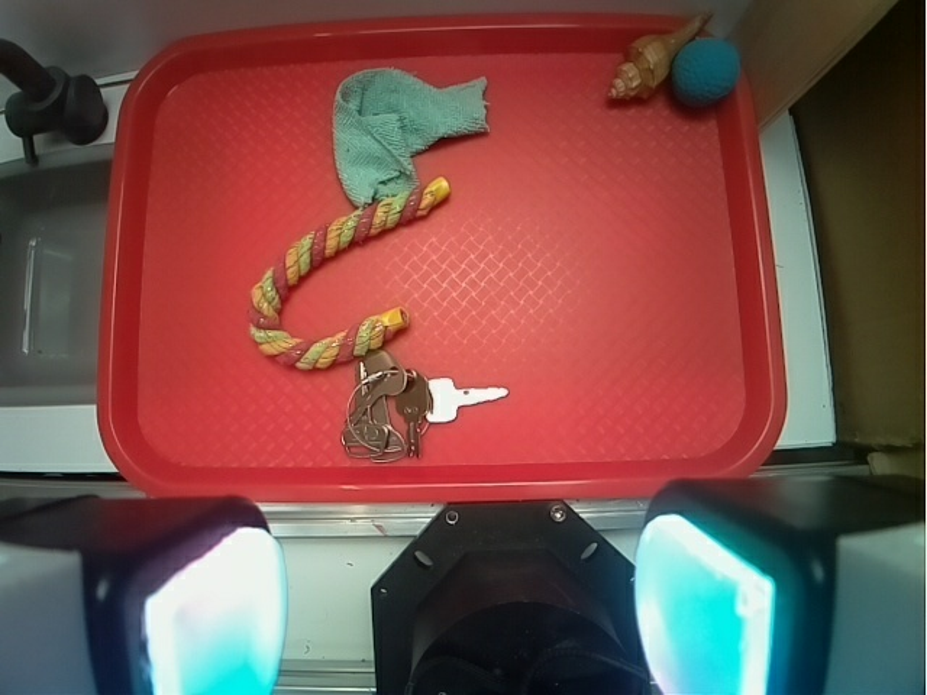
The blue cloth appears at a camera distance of 11.2 in.
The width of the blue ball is 1.6 in.
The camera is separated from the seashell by 10.7 in.
